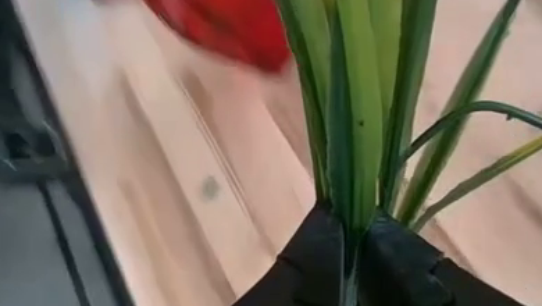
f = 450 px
What distance is the surface at x=311, y=284 from the camera at?
a) 0.066 meters
b) 0.132 meters
c) 0.263 meters
d) 0.033 meters
a)
camera to the surface at x=488, y=41 distance pls
a) 0.321 meters
b) 0.184 meters
c) 0.106 meters
b)
The surface at x=473, y=288 and the surface at x=462, y=205: how much farther off is the second one?
a) 0.016 meters
b) 0.032 meters
c) 0.065 meters
d) 0.129 meters
d)
Now find how far the surface at x=462, y=205 is from the surface at x=363, y=226.
a) 0.121 meters
b) 0.208 meters
a)
Between the surface at x=494, y=64 and the surface at x=488, y=41, what's the distance?
a) 0.022 meters
b) 0.011 meters
b)
